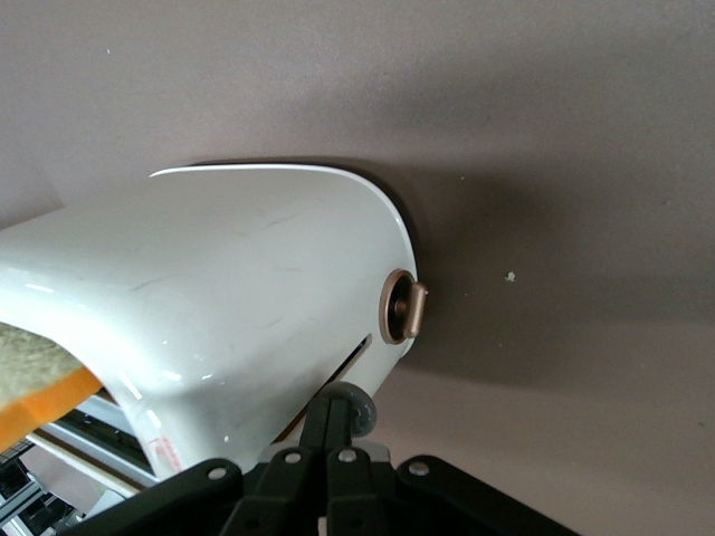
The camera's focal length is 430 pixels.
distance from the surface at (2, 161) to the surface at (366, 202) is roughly 46 cm
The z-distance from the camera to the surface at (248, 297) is 15 cm.
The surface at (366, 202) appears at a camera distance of 22 cm.
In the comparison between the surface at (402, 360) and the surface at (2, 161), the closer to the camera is the surface at (402, 360).
